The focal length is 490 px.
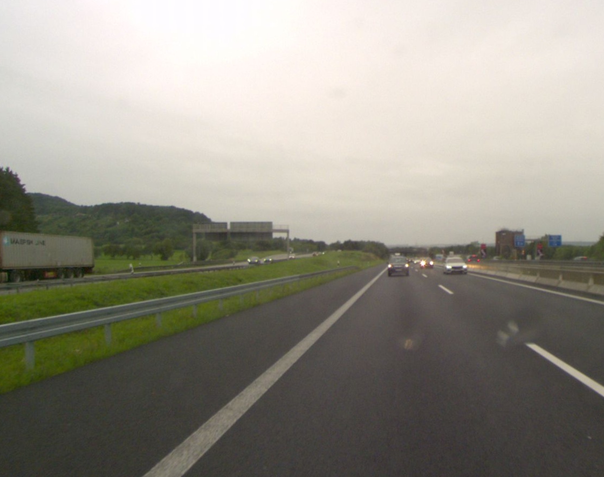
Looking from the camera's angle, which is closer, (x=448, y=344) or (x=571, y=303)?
(x=448, y=344)

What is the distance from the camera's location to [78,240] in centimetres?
4619

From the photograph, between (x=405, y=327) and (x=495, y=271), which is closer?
(x=405, y=327)

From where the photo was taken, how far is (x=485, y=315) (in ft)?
41.5

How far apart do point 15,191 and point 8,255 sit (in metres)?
54.5

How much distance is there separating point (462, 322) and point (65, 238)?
130 ft

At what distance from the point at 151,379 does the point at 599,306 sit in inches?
482

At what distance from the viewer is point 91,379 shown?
26.0ft

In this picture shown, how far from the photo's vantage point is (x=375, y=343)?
9300mm

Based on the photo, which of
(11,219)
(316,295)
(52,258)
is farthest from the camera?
(11,219)

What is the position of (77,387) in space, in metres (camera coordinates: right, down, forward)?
(-3.02, 2.11, 7.52)

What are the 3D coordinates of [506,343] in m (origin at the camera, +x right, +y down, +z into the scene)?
(3.84, 1.94, 8.45)

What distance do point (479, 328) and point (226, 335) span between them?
5.78 meters

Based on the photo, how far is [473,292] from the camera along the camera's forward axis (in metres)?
19.7

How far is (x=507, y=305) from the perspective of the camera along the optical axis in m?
14.6

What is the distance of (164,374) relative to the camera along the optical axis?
7.90 metres

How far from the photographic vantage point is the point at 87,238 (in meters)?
47.6

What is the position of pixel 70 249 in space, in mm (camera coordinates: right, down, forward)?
(-18194, 1024, 44797)

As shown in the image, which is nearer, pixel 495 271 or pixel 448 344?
pixel 448 344

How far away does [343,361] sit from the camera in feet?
25.6

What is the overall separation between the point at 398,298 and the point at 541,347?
35.2 feet

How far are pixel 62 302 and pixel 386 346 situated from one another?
10031 millimetres

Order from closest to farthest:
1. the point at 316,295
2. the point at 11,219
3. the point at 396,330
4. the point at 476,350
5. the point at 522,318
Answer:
the point at 476,350 < the point at 396,330 < the point at 522,318 < the point at 316,295 < the point at 11,219
